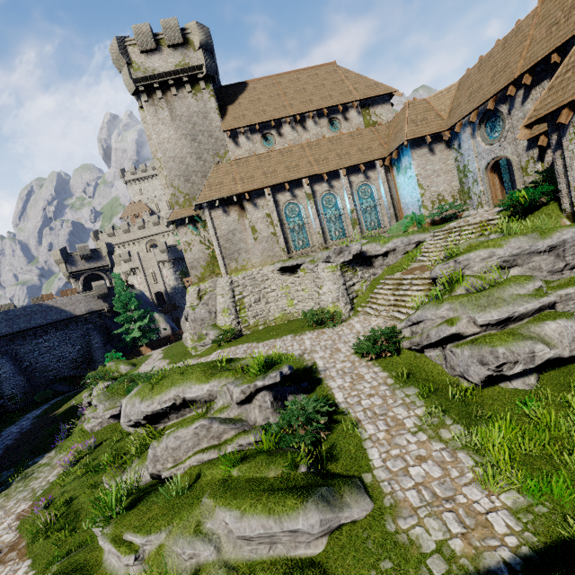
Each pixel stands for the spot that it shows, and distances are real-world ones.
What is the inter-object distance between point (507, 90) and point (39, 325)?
4644cm

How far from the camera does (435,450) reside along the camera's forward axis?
6488mm

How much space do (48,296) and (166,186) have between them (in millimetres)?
25319

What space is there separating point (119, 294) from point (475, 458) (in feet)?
121

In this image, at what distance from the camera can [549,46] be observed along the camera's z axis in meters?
12.7

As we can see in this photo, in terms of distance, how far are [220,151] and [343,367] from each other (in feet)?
69.5

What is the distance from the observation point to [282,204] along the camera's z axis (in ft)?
72.8

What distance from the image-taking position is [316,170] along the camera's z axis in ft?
72.1

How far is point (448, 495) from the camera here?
543 centimetres

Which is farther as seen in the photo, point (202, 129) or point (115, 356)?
point (115, 356)

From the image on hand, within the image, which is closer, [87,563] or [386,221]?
[87,563]

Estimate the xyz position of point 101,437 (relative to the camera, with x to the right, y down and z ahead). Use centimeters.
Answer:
(-1037, 832, 1599)

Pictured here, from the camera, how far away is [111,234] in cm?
5694

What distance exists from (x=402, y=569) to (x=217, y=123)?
27.9 m

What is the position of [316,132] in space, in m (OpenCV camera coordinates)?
(2.53, -13.41, 24.88)

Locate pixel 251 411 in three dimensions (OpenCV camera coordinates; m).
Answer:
(-1.16, 3.94, 9.18)

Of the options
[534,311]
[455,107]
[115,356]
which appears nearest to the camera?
[534,311]

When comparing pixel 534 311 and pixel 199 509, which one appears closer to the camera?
pixel 199 509

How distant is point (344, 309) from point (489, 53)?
1761 cm

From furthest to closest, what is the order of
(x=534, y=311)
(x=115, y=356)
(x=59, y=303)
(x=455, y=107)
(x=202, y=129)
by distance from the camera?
(x=59, y=303) → (x=115, y=356) → (x=202, y=129) → (x=455, y=107) → (x=534, y=311)

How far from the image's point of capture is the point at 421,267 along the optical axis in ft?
53.1

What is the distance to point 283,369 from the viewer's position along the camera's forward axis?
9.05 meters

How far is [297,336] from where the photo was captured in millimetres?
16250
